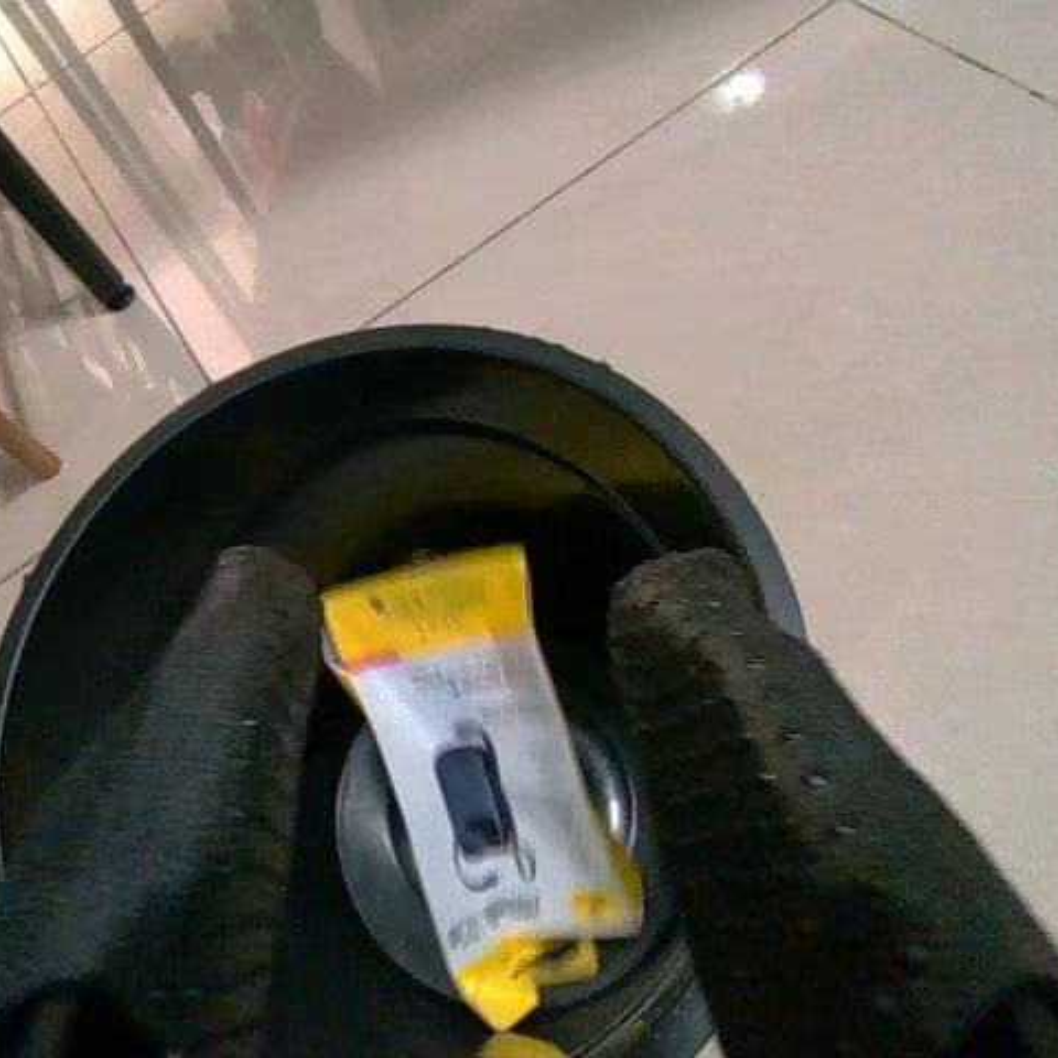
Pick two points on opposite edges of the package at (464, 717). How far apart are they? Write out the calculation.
Physical size ≈ 19.4 cm
Opposite edges: (411, 568), (558, 981)
Apparent size = √((558 - 411)² + (981 - 568)²) = 438 px
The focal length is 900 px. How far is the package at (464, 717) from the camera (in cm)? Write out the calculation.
Depth = focal length · physical size / apparent size = 900 · 19.4 / 438 = 39.9 cm
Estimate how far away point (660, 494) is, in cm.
28.7
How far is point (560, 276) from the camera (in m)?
0.60
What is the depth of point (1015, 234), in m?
0.52
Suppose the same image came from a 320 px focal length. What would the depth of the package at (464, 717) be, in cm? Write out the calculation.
Depth = focal length · physical size / apparent size = 320 · 19.4 / 438 = 14.2 cm
